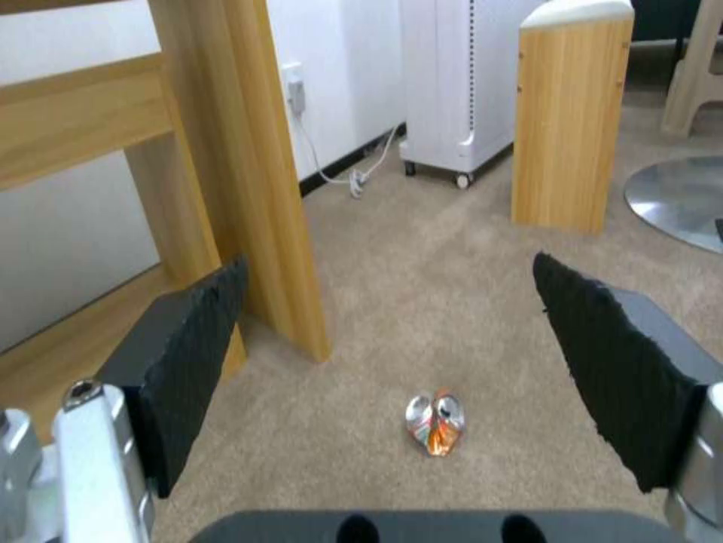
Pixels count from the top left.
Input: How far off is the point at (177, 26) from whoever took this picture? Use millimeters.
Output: Approximately 682 millimeters
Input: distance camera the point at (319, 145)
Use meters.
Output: Approximately 1.551 meters
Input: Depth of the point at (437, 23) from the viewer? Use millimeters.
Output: Approximately 1130 millimeters
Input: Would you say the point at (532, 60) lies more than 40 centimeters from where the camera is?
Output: Yes
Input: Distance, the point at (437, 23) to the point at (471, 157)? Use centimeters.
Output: Approximately 33.6 centimeters
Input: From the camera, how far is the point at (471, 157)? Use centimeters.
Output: Approximately 123.2 centimeters
